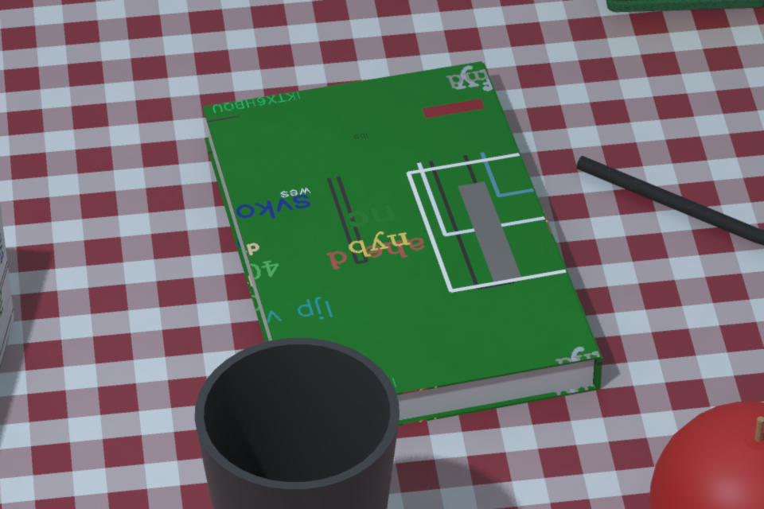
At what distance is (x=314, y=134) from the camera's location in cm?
125.0

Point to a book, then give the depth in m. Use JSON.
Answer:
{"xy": [404, 238], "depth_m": 1.208}

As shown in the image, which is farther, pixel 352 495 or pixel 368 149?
pixel 368 149

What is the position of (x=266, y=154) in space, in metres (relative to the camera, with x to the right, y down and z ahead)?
(-0.046, -0.039, 1.242)

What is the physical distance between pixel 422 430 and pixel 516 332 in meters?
0.05

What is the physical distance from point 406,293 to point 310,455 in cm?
13.2

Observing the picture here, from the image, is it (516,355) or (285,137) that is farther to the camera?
(285,137)

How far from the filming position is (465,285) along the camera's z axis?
3.903 feet

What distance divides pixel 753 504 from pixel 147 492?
225mm

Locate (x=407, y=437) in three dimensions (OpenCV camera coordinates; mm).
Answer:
(9, 67, 1160)

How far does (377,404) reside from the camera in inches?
40.74

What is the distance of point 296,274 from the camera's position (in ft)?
3.92

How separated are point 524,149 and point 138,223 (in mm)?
160

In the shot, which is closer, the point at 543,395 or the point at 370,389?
the point at 370,389

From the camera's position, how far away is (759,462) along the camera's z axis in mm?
1065

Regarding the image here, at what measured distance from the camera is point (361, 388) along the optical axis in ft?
3.41

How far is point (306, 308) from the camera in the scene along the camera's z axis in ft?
3.88

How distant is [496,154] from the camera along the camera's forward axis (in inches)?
48.87
